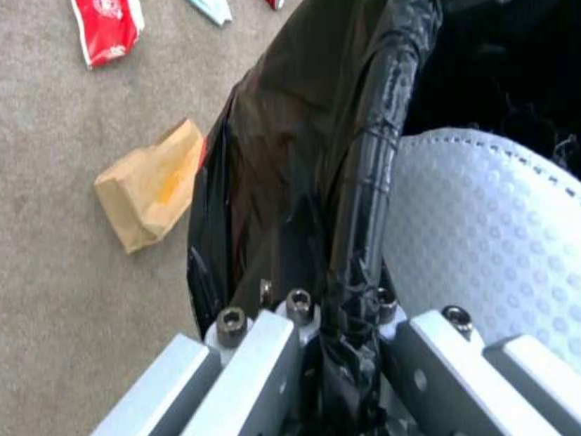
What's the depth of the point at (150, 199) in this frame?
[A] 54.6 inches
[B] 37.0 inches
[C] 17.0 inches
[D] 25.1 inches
[C]
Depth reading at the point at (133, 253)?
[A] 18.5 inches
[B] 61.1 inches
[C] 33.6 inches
[A]
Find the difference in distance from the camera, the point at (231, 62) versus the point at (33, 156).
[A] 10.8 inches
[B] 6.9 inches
[A]
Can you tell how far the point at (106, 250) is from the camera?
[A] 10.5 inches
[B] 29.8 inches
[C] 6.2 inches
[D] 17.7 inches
[D]
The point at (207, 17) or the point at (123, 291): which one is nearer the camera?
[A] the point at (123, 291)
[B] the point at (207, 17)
[A]
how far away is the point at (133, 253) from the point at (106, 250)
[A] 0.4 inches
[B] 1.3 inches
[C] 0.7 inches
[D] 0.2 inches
[B]
